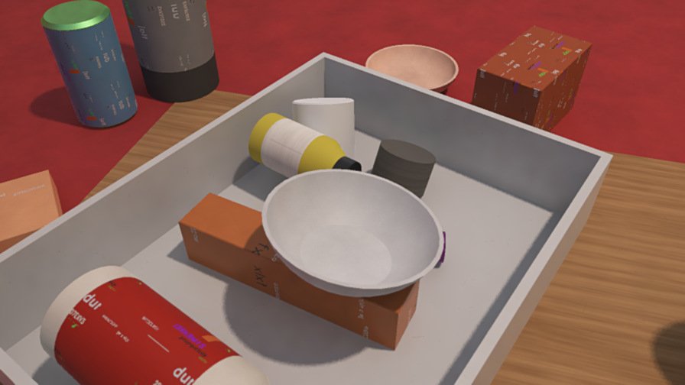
Farther one, the cylinder located at (404, 165) or the bowl located at (416, 66)?
the bowl
What's the straight distance from the cylinder located at (404, 165) over to the bowl located at (416, 66)? Report lengths in m.
approx. 0.260 m
Give me the difference in range between the box located at (533, 78) and point (230, 279), the first being farther. Report lengths in m.
approx. 0.082 m
Measure how far the box located at (533, 78) and point (54, 69) are from each other. Report lengths in m.
approx. 0.586 m
So how far away from us is point (54, 69) in this picture? Report lengths in m.
approx. 0.720 m
